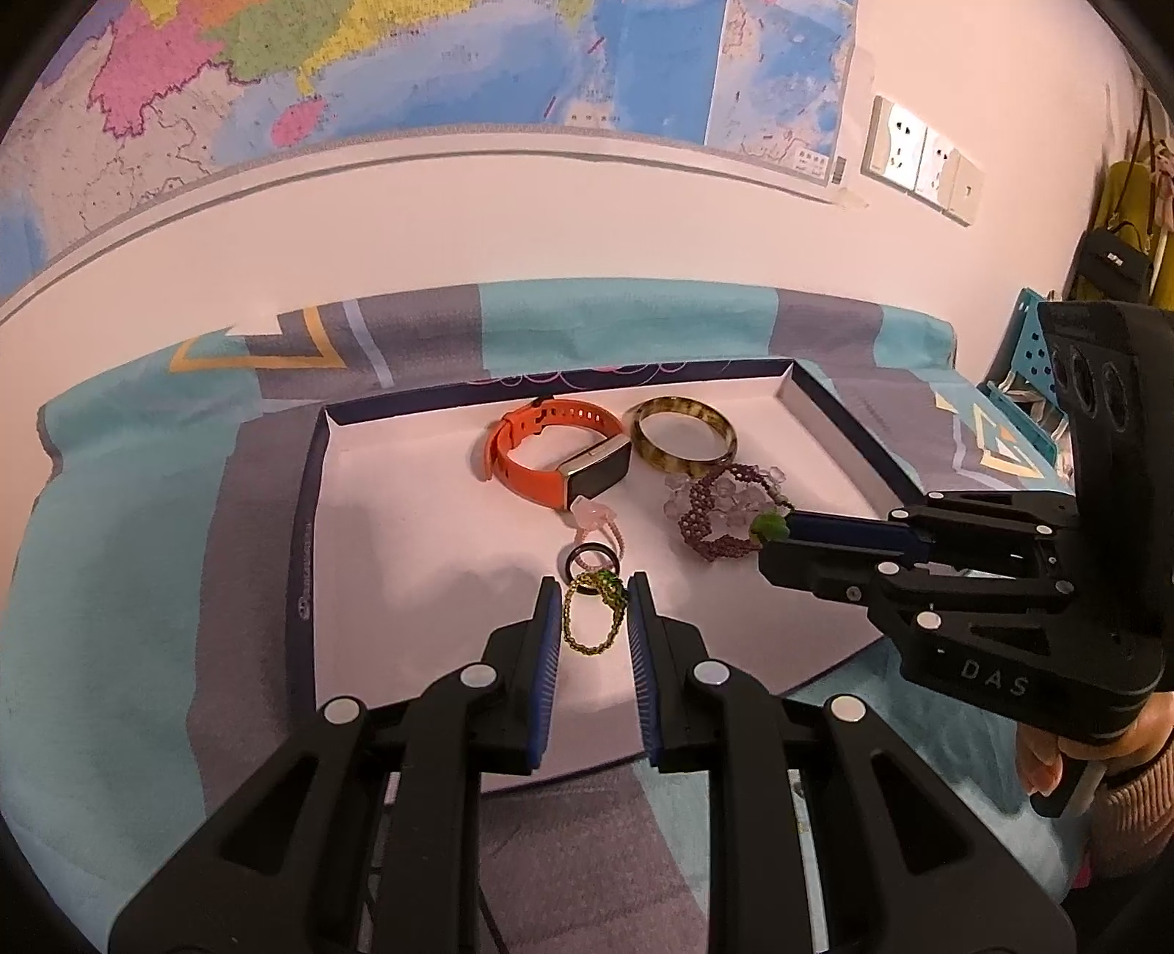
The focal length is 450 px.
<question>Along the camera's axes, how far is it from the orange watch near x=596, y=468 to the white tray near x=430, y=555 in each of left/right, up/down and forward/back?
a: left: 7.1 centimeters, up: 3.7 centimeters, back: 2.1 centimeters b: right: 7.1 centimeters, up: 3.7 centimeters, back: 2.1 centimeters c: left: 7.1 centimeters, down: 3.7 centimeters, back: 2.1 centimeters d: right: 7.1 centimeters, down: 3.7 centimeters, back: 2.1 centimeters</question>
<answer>c</answer>
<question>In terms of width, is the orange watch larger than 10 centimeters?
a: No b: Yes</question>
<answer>a</answer>
